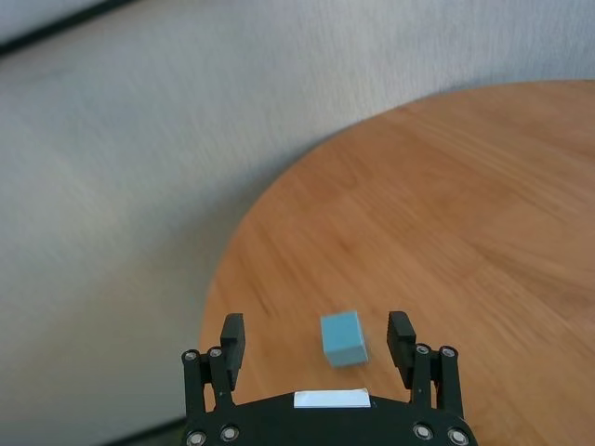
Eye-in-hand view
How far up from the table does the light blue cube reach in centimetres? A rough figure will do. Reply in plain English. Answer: Its top is 3cm up.
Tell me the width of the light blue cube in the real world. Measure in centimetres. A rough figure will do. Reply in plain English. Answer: Approximately 3cm.
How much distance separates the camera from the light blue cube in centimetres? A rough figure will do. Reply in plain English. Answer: That's 28cm.
